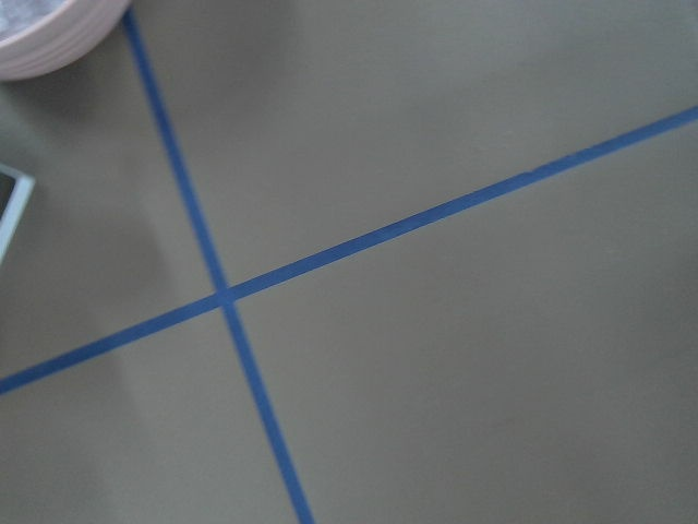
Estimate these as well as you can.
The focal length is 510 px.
I want to know how far the pink bowl at [45, 34] is from the camera. [inches] Return JSON. -> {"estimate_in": 12.3}
How far off is the spot at pixel [418, 293] from whoever took this picture? [inches] Return JSON. -> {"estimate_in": 13.6}
What distance is the spot at pixel [394, 116] from the camera at? [inches] Return JSON. -> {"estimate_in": 14.1}
Distance, the spot at pixel [491, 430] to the spot at pixel [56, 251]? [inches] Return JSON. -> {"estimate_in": 12.0}
The spot at pixel [491, 430] closer than 10 inches to the lens? Return JSON. -> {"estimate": false}
Using depth, how far is the spot at pixel [62, 361] from the pink bowl at [45, 34]? [inches] Return JSON. -> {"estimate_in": 8.0}
